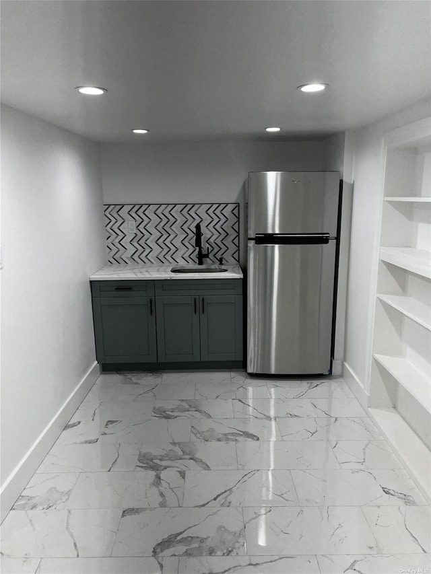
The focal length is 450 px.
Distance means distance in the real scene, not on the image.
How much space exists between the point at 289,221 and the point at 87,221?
1.75 meters

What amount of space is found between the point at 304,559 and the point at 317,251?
2.32 m

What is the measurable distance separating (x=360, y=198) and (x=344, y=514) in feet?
7.43

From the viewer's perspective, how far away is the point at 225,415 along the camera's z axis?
10.9 feet

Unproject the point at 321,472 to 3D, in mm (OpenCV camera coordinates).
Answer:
(621, 1088, 2615)

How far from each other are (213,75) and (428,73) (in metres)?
0.90

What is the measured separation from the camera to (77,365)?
353 cm

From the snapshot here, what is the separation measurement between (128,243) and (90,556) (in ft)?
10.0

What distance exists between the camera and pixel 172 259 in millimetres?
4586

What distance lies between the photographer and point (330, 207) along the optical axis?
11.9 feet

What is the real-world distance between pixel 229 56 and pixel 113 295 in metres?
2.69

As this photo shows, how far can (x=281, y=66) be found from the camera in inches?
69.5

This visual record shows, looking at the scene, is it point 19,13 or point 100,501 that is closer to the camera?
point 19,13

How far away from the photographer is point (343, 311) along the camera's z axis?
12.8 feet

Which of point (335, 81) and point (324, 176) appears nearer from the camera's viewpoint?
point (335, 81)

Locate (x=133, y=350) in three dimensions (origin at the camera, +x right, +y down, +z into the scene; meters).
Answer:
(-0.75, 0.58, 4.08)

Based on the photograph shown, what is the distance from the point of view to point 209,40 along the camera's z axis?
4.78 feet

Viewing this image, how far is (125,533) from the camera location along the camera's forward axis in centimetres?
217

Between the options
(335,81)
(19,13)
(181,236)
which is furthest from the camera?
(181,236)

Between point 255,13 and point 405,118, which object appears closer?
point 255,13

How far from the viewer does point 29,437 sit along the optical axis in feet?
8.54

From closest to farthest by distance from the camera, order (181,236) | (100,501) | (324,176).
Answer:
(100,501) < (324,176) < (181,236)

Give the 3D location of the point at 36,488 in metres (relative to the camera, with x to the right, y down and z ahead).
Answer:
(-1.01, 1.13, 2.50)
